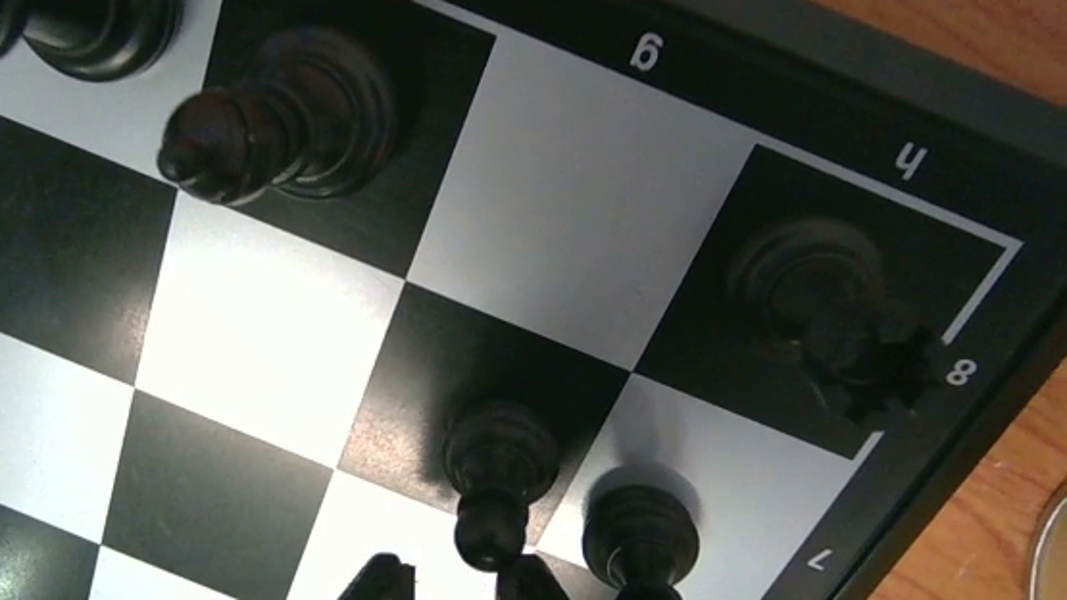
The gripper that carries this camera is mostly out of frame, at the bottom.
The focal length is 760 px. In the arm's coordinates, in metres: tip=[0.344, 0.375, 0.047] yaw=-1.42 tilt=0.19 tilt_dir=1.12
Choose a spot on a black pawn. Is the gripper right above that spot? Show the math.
Black pawn: pixel (500, 454)
Spot straight below the gripper: (479, 513)
Offset right in the picture: about 0.004 m
Offset up in the picture: about 0.015 m
Picture right, in the arm's axes = (cos(yaw), sin(yaw)) = (cos(-1.42), sin(-1.42)) = (0.150, -0.989)
Picture up, in the arm's axes = (-sin(yaw), cos(yaw)) = (0.989, 0.150)
Move = offset right * picture right + offset up * picture up = 0.004 * (0.150, -0.989) + 0.015 * (0.989, 0.150) = (0.015, -0.002) m
New position = tip + move = (0.344, 0.375) + (0.015, -0.002) = (0.359, 0.373) m
Length of the move = sqrt(0.015^2 + (-0.002)^2) = 0.015 m
Lined up (within 0.02 m)? 0.015 < 0.02, so yes
